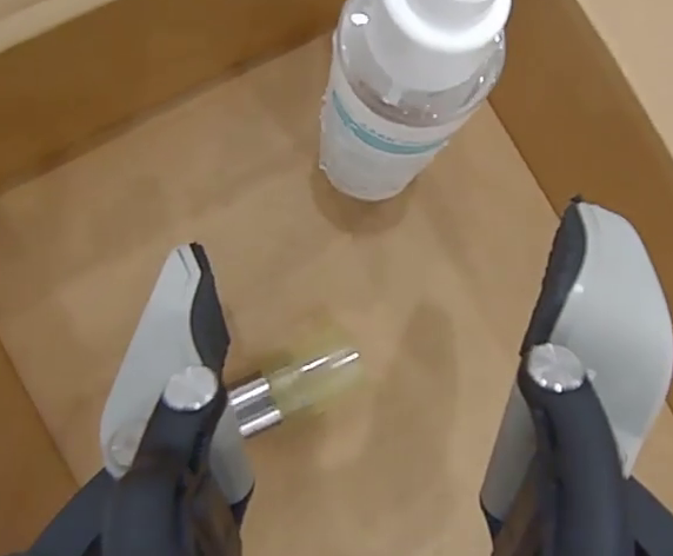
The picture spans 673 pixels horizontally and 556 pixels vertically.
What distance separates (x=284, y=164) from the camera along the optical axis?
0.710ft

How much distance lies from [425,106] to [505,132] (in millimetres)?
112

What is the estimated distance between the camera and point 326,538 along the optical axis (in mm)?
208

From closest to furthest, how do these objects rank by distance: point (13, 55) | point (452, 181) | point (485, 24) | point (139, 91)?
point (485, 24)
point (13, 55)
point (139, 91)
point (452, 181)

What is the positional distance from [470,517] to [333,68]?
0.550 feet

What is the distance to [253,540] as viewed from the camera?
20.6cm

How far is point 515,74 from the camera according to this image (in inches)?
7.87

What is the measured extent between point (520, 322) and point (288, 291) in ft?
0.30

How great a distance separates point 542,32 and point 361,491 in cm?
17.3

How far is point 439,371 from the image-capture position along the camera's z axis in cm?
21.5

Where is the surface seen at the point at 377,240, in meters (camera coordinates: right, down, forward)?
(0.014, -0.014, 0.217)

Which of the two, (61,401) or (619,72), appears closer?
(619,72)

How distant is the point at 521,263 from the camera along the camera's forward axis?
0.720 feet

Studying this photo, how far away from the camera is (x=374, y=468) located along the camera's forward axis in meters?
0.21

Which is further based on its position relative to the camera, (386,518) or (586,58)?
(386,518)

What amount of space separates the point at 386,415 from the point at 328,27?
15.2 cm

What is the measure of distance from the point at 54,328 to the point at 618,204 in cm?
20.2

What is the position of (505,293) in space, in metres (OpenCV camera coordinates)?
(0.065, 0.007, 0.218)

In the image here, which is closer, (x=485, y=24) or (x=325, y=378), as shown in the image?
(x=485, y=24)

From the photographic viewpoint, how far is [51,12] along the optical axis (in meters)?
0.15

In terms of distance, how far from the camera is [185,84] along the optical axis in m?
0.21

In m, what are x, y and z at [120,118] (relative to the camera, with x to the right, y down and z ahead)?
(-0.080, -0.058, 0.209)

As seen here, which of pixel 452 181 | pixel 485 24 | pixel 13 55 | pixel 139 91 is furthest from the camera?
pixel 452 181
